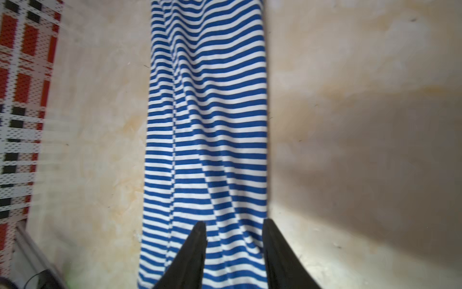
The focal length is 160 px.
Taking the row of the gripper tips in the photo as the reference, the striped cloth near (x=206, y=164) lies above it.
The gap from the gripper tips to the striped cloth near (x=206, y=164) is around 3in.
